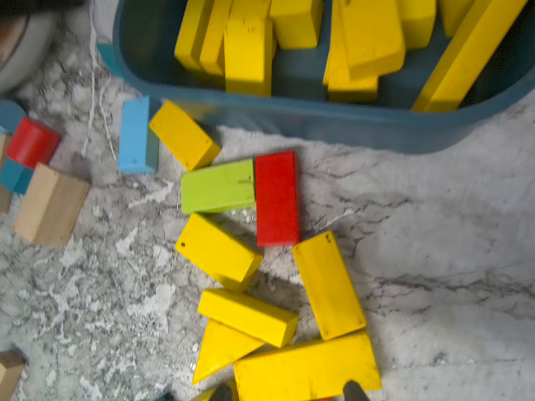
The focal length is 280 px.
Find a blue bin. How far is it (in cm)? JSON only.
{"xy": [297, 113], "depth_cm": 14.5}
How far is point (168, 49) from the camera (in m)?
0.21
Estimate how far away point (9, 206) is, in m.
0.29
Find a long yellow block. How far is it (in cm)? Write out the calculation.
Location: (319, 261)
Edges: (307, 293), (350, 278)
Size in the image = √((350 − 307)² + (293 − 278)²) = 46 px
Physical size ≈ 2.9 cm
Distance = focal length × physical size ÷ size in the image = 280 × 2.9 ÷ 46 = 17.7 cm
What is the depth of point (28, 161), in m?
0.27
